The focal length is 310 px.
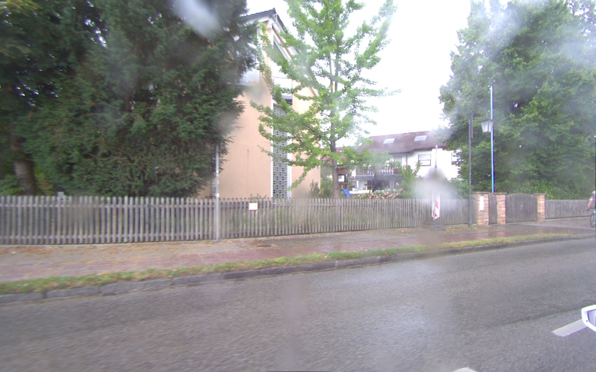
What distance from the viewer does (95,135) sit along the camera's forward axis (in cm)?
649

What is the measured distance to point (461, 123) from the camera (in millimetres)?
17283

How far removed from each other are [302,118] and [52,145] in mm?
6326

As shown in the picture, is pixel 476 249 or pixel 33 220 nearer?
pixel 33 220

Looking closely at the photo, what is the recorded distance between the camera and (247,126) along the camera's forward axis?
1565 cm

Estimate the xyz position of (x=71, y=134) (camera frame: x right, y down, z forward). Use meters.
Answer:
(-4.77, -1.08, 6.38)

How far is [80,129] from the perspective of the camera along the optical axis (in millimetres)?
6396

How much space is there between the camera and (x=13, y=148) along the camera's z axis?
7478 mm

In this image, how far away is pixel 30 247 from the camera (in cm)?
610

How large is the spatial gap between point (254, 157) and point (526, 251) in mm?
12033

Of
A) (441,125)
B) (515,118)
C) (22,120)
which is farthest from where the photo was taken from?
(441,125)

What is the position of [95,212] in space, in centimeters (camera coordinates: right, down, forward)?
(-511, 58, 761)

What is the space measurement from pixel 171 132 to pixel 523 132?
17.1 meters

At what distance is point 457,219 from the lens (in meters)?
12.8

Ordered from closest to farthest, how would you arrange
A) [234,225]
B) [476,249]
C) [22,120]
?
[22,120], [476,249], [234,225]

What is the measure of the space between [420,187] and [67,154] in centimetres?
1258

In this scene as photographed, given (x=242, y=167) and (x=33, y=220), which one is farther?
(x=242, y=167)

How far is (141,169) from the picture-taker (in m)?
7.02

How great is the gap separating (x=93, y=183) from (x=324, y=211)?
5.86 meters

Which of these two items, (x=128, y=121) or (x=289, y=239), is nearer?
(x=128, y=121)

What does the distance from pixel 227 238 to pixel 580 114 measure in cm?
2026

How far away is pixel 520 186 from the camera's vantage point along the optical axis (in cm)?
1623

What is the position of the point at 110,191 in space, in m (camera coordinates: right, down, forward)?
(-4.37, 0.07, 7.01)
